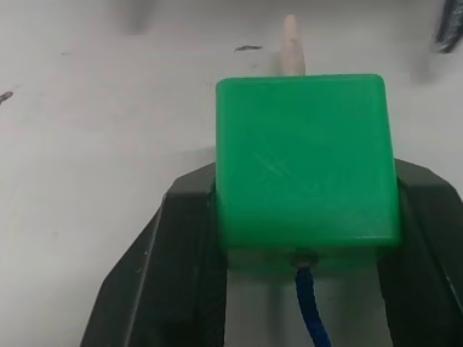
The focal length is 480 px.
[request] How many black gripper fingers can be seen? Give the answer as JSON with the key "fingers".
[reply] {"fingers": 2}
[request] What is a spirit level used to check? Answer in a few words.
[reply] Whether a surface is level
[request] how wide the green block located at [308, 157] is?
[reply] 0.028m
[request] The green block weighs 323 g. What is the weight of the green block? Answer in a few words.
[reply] 323 g
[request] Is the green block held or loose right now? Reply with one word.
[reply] Held
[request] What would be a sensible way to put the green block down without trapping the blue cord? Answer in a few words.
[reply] Lower it slowly, cord kept clear
